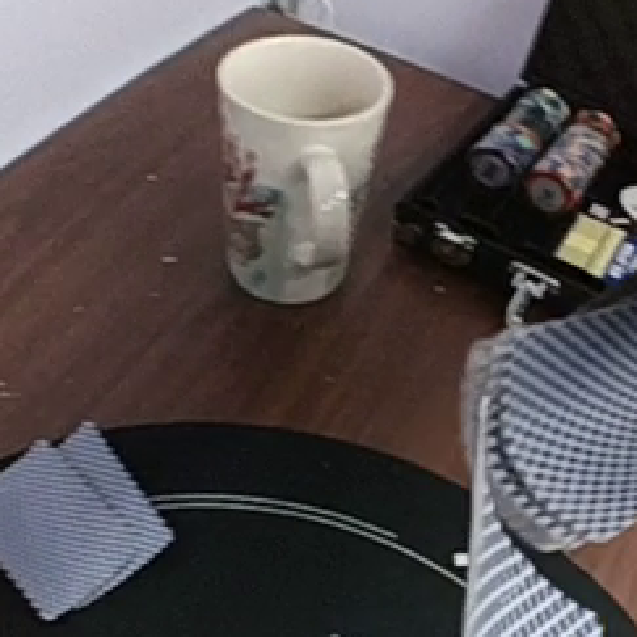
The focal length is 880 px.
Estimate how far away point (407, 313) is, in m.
0.540
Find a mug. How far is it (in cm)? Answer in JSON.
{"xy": [294, 169], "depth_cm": 43.7}
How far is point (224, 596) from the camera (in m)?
0.397
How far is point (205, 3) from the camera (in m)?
0.703
